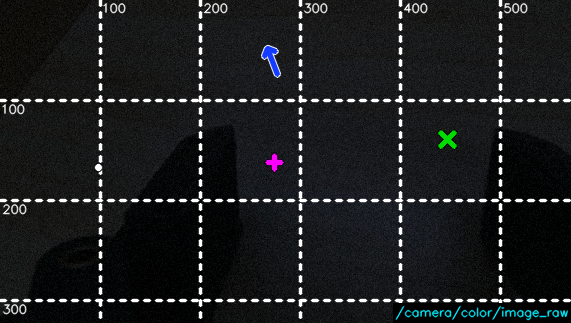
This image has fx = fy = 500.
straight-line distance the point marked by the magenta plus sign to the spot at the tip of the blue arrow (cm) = 3.5
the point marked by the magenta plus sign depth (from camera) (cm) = 11.6
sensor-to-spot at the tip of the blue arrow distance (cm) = 13.2
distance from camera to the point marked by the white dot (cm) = 11.8
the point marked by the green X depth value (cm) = 11.6
